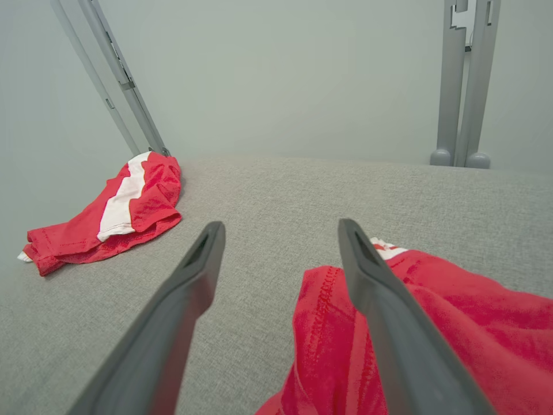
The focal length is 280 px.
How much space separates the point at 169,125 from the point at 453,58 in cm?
91.0

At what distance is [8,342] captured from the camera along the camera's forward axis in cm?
27.1

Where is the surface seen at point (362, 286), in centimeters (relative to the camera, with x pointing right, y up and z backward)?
(2.5, -2.3, -8.4)

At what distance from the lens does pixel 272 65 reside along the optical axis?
0.70 m

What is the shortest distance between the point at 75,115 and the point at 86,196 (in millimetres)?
269

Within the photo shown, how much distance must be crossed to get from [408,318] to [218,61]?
84.9 centimetres

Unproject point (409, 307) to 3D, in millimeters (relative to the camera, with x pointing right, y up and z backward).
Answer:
(33, -25, -71)

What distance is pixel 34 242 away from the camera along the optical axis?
0.37 metres

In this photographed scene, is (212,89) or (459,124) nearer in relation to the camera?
(459,124)

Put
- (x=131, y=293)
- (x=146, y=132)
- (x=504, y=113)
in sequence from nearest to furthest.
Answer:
1. (x=131, y=293)
2. (x=504, y=113)
3. (x=146, y=132)

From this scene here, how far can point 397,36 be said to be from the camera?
0.53m

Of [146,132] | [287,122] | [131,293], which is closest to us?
[131,293]

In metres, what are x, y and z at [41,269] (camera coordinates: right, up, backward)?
(-0.279, -0.074, -0.325)

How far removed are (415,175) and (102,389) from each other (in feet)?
1.14

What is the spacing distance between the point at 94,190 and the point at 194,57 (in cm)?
57.6

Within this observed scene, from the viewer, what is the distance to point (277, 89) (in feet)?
2.39

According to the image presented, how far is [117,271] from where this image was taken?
30.4cm

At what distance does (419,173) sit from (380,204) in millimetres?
88

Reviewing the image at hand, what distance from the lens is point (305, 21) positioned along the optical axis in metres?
0.60

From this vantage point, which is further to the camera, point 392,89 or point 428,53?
point 392,89

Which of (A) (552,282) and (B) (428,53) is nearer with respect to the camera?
(A) (552,282)

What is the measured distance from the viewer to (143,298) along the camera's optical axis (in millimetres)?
259

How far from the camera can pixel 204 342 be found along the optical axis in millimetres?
207
